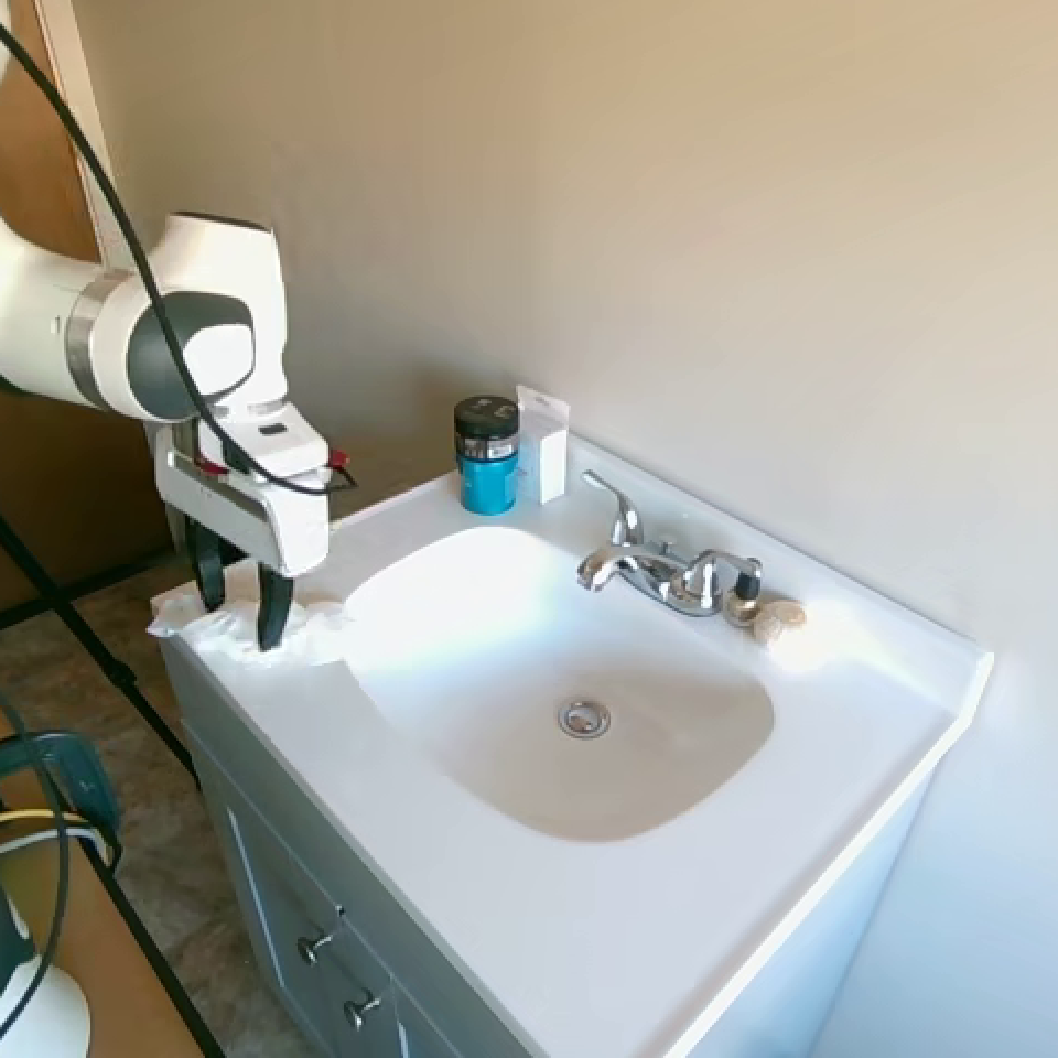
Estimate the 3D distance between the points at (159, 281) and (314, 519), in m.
0.200
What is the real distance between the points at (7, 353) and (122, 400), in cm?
8.3
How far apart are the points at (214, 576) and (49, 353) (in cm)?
27.7
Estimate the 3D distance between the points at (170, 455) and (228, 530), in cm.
9.5
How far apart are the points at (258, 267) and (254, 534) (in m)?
0.202
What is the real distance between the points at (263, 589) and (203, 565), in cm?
9.5
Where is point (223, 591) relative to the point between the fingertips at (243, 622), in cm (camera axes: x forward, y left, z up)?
2.0, 2.5, 2.6
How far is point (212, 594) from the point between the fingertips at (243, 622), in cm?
4.2
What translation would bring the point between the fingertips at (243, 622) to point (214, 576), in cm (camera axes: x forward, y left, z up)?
0.7, 2.8, 4.1
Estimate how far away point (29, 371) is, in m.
0.563
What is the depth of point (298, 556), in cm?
66.3
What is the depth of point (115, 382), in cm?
54.3
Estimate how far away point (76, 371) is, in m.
0.548
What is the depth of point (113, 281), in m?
0.548
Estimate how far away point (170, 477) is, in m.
0.749
